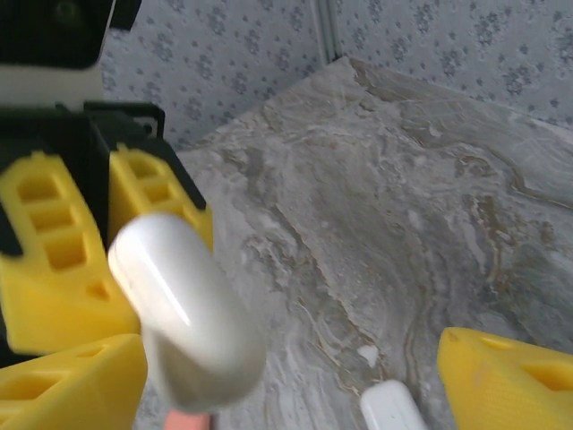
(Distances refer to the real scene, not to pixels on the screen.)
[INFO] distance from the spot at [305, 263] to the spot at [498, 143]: 0.32 meters
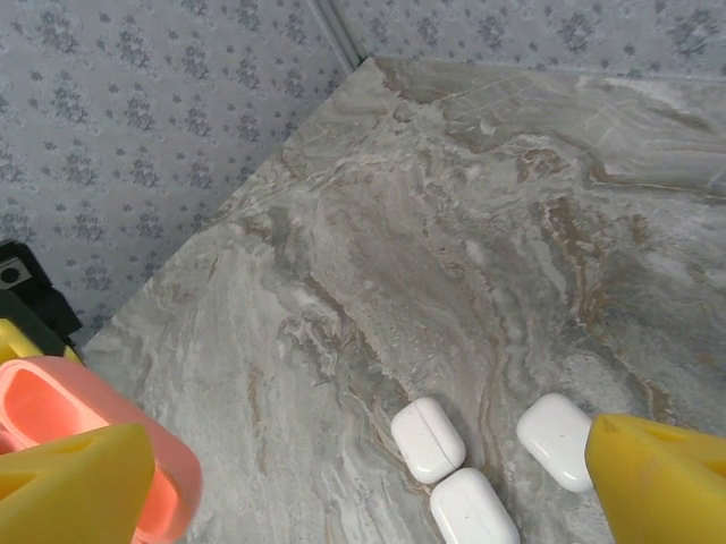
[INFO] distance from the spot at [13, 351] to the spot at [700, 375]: 0.36 meters
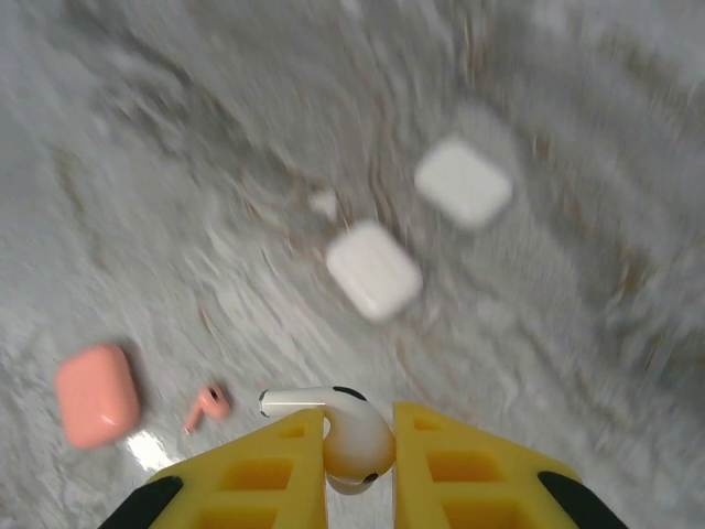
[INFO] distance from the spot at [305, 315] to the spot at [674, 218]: 0.24 meters
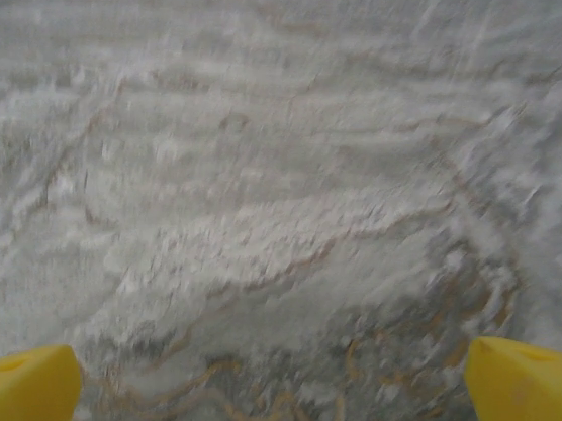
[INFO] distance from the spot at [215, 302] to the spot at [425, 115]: 0.14 meters
